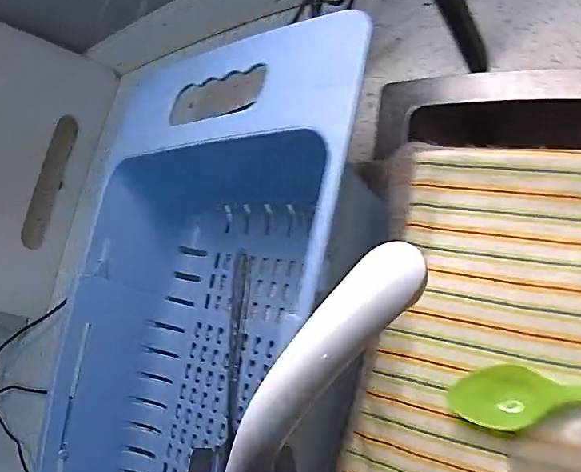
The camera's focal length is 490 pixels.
| the spot at 198,369 camera range (centimeters) | 29.9 |
| viewer distance to the spot at 340,426 (centimeters) | 20.2 |
| camera depth of the spot at 320,286 (centimeters) | 17.8 |
| the spot at 391,68 vs the spot at 4,334 farther | spot at 4,334 |
| sensor-to-spot at 19,390 distance (centimeters) | 44.6 |
| the spot at 51,199 distance to camera (centimeters) | 45.8 |
